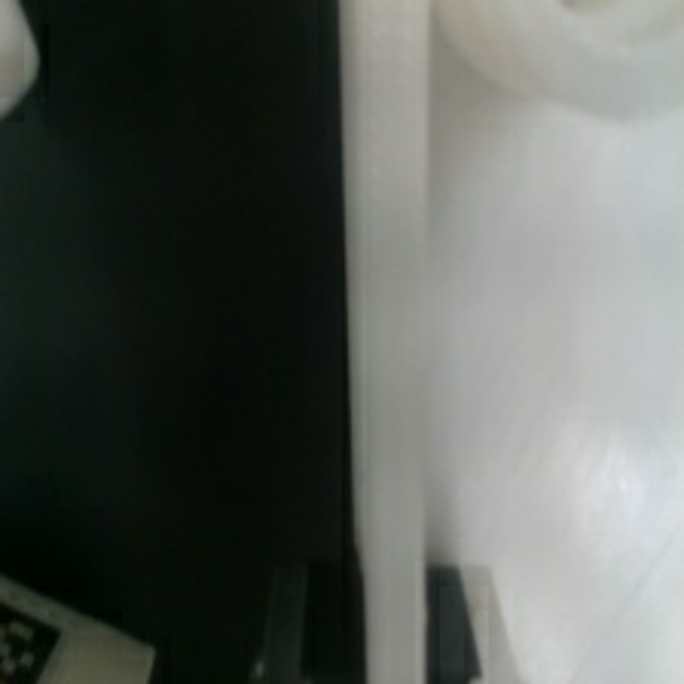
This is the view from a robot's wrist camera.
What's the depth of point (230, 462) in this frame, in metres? 0.120 m
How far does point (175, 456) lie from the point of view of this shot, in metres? 0.119 m
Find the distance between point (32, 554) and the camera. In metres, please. 0.118 m
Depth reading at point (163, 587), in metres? 0.122 m
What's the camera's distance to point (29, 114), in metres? 0.107 m
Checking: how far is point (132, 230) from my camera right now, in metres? 0.112 m
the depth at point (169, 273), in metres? 0.114 m
